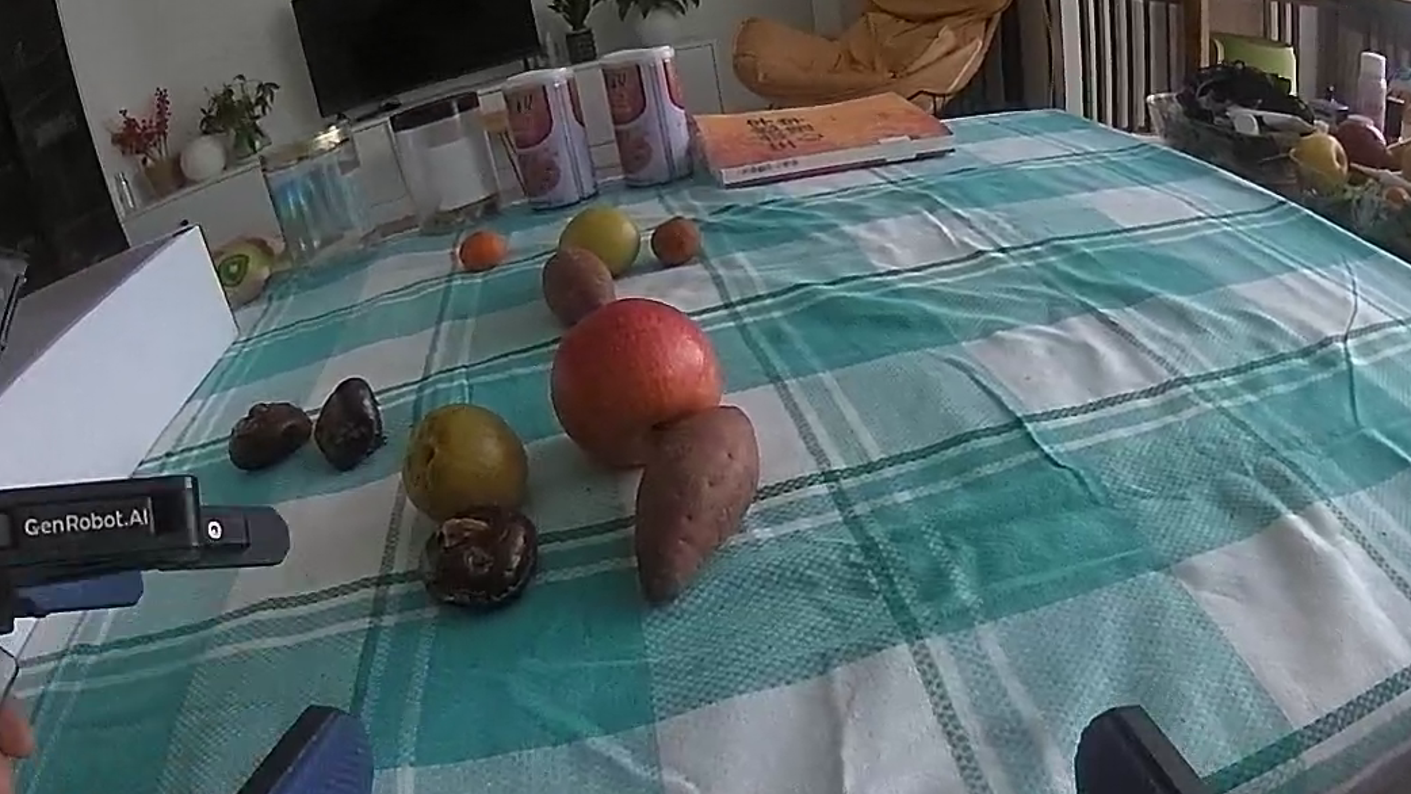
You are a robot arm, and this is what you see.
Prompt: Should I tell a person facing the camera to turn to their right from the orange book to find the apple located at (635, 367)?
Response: yes

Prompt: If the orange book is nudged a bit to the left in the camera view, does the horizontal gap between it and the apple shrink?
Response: yes

